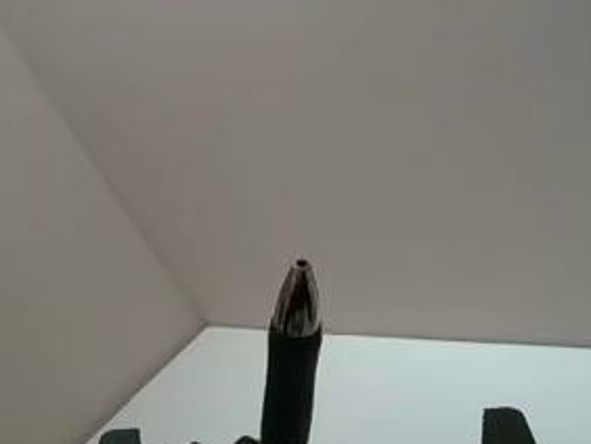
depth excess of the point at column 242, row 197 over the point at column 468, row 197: 8.1 inches
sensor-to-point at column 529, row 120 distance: 22.6 inches
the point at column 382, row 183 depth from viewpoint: 28.1 inches
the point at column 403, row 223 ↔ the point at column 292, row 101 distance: 5.7 inches
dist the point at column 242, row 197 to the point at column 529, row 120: 14.5 inches
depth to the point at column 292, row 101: 28.3 inches
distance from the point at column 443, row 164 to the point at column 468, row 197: 1.4 inches
